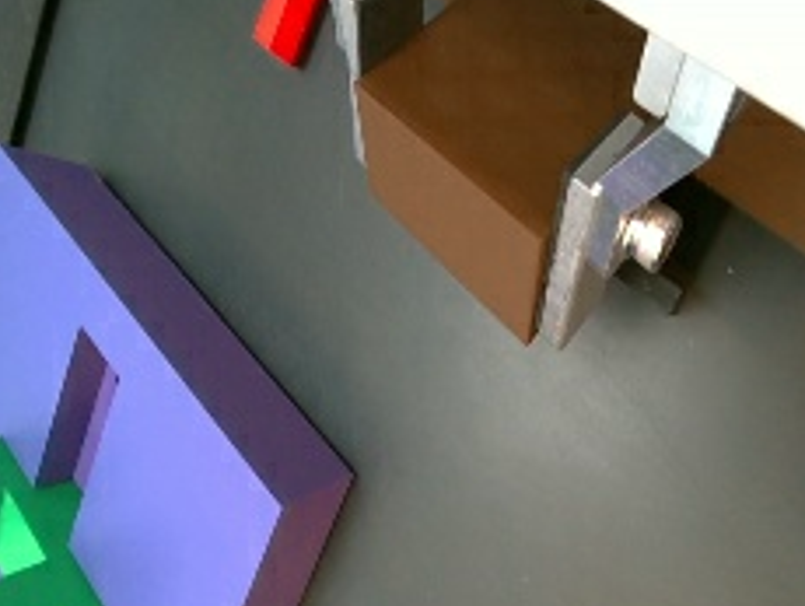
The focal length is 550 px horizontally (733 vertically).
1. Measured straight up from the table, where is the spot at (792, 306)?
About 0 mm
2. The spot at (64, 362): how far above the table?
About 54 mm
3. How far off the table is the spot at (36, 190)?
About 53 mm
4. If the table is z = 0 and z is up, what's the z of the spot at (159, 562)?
About 54 mm
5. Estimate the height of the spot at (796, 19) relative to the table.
About 147 mm
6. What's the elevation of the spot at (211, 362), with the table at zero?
About 32 mm
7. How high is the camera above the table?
About 217 mm
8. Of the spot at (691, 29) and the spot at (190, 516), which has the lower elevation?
The spot at (190, 516)
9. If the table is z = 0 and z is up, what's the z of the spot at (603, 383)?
About 0 mm
